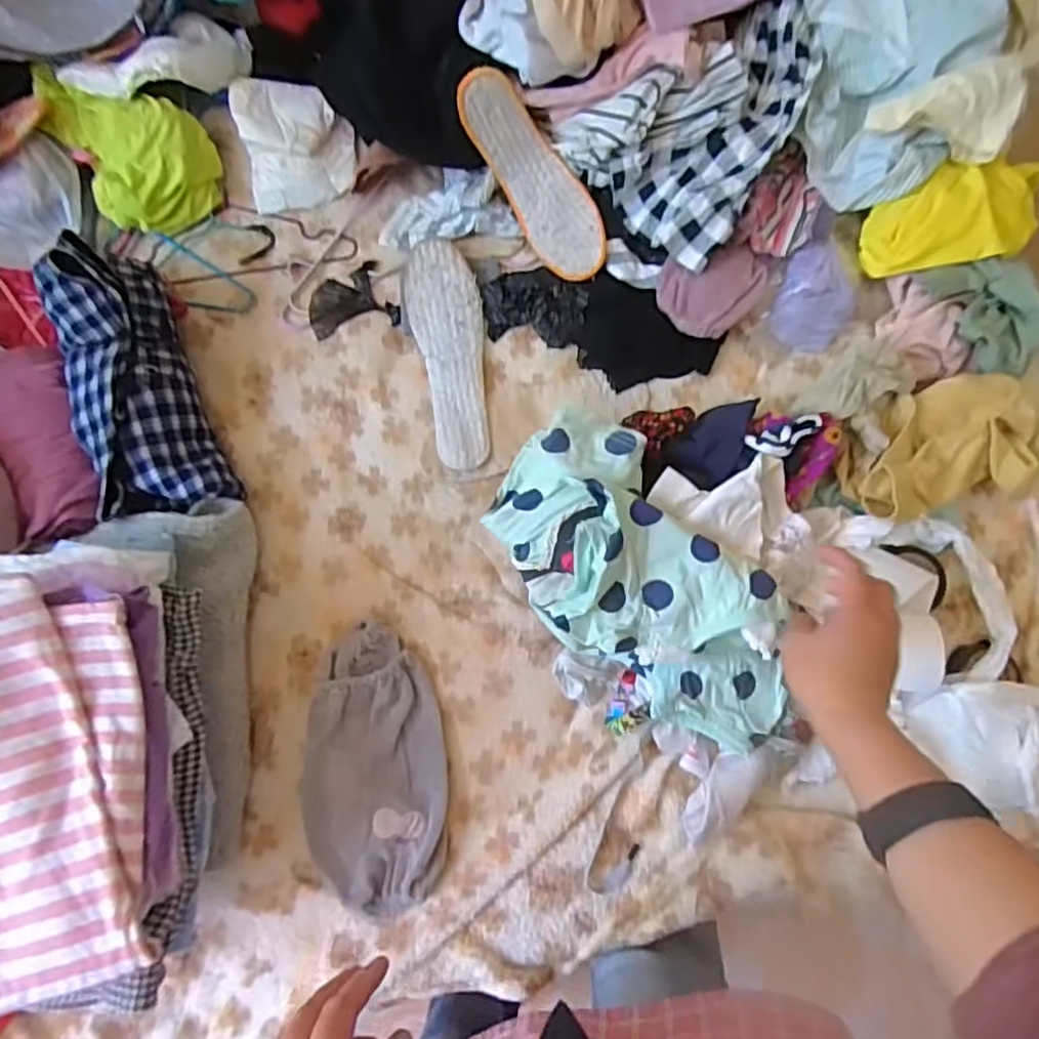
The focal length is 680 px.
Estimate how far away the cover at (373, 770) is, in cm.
67.1
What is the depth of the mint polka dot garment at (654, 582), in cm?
60.4
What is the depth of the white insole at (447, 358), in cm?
74.4
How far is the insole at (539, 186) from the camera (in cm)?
71.6
